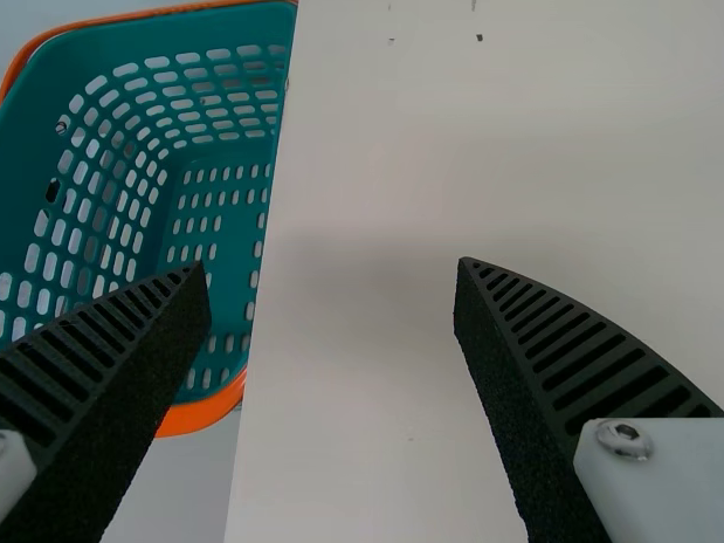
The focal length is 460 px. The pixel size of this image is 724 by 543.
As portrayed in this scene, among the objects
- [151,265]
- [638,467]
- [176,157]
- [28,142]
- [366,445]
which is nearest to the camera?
[638,467]

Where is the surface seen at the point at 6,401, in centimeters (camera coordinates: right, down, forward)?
(-5.9, 2.2, 7.5)

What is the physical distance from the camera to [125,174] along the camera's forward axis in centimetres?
50.1

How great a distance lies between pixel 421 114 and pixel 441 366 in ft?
0.51

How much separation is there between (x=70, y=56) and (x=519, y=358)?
516 mm

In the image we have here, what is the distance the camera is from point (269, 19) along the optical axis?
0.42 m

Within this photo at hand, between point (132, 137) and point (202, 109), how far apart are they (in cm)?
8.5

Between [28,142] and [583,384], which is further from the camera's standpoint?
[28,142]

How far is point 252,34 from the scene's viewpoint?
1.426ft

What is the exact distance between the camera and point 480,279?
0.367ft

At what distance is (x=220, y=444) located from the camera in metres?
0.41

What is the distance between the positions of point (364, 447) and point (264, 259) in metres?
0.11

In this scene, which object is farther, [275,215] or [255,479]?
[275,215]

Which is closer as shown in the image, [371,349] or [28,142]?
[371,349]

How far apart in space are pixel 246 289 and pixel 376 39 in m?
0.30

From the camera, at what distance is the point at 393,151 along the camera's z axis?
0.27m

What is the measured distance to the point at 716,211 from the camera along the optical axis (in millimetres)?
229

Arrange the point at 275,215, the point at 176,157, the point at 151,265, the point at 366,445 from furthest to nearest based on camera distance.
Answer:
the point at 176,157 → the point at 151,265 → the point at 275,215 → the point at 366,445

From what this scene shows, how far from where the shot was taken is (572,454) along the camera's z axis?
6.8 centimetres

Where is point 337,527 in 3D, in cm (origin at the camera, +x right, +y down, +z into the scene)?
(-1.1, 11.2, 20.0)

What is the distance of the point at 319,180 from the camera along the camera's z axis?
27.1 centimetres

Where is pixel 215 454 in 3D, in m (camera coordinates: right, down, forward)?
(-0.132, 0.165, 0.411)
